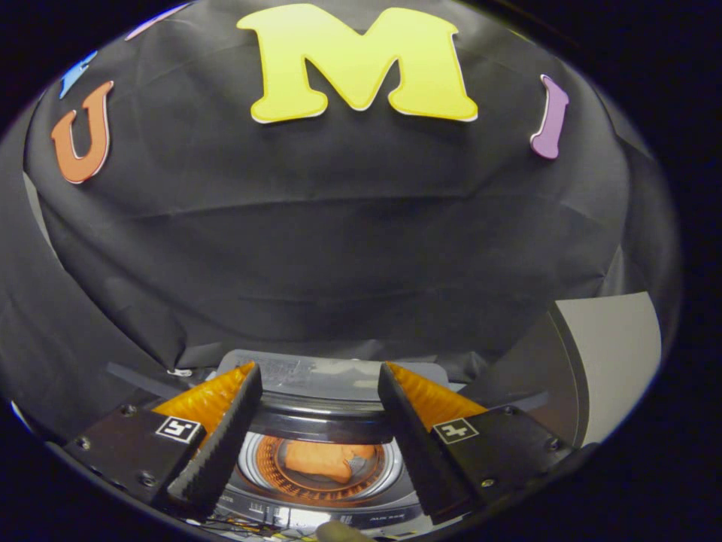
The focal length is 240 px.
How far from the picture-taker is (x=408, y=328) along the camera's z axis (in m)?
0.795

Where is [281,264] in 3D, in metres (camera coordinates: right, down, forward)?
(-0.178, -0.017, 0.527)

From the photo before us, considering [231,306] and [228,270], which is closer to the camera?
[228,270]

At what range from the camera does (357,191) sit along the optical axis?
1.348ft

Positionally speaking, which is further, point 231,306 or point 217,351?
point 217,351

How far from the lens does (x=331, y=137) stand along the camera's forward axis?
1.084 feet

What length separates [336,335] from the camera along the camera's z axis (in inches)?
31.40

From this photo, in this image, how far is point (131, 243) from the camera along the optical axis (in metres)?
0.404

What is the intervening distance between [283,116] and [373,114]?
0.464 ft

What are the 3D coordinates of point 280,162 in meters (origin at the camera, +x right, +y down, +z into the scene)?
(-0.128, -0.210, 0.353)

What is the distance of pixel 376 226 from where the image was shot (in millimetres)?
473

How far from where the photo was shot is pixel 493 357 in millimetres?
948

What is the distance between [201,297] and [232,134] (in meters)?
0.526

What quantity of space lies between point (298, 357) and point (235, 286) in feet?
1.167

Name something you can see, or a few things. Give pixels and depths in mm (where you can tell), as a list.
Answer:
- washing machine [319, 493]
- lid [327, 376]: 300 mm
- orange garment [327, 459]

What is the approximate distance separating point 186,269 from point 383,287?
1.689 ft

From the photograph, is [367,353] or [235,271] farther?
[367,353]

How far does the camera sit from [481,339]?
91.8 centimetres
